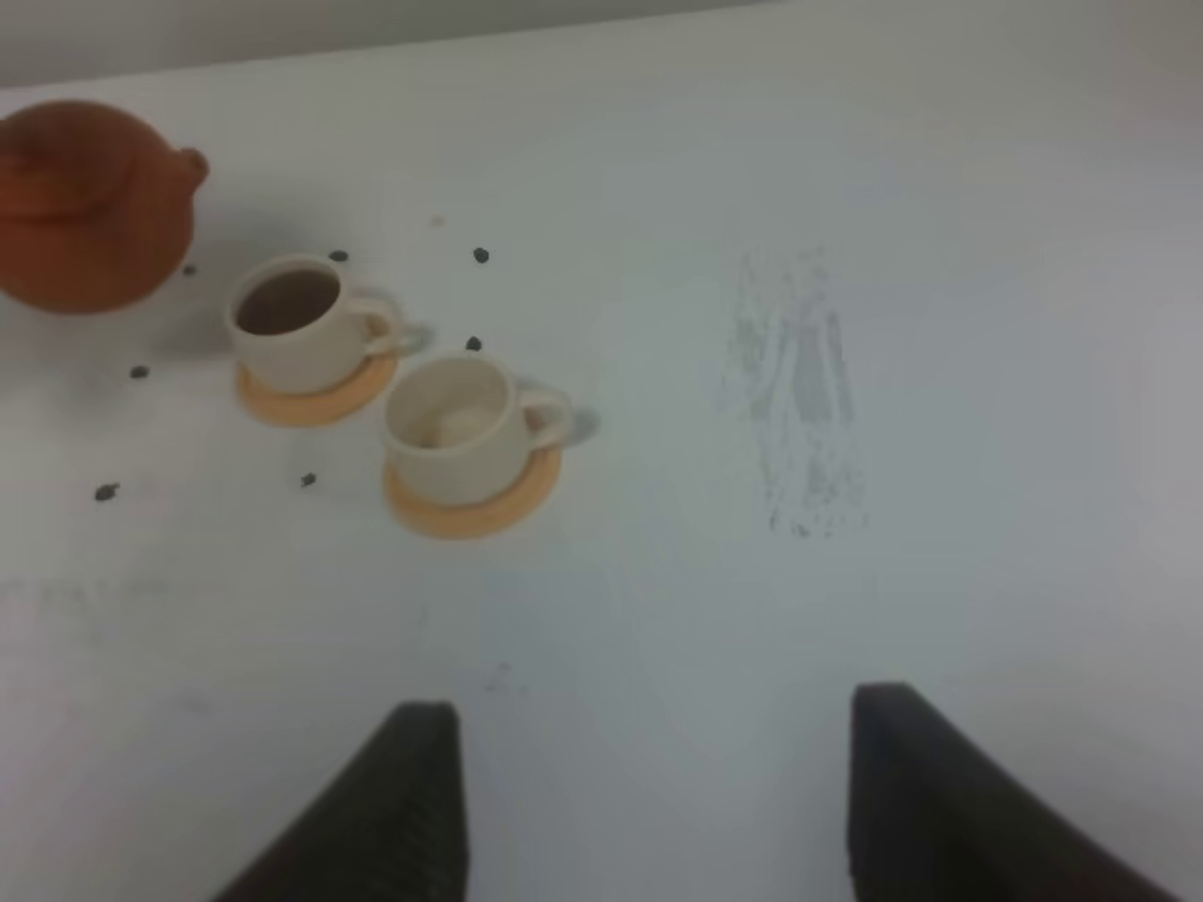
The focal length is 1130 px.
(1) Would a 14 centimetres slot accommodate the white teacup at [478, 455] widthwise?
Solution: yes
(2) What's the distance to the white teacup at [478, 455] from the camera position in centimetres?
Solution: The photo places the white teacup at [478, 455] at a depth of 42.7 centimetres.
(3) Which sits closer to the camera, the brown teapot at [94, 188] or the beige saucer at [320, 408], in this frame?
Solution: Looking at the brown teapot at [94, 188] and the beige saucer at [320, 408], the camera sits closer to the brown teapot.
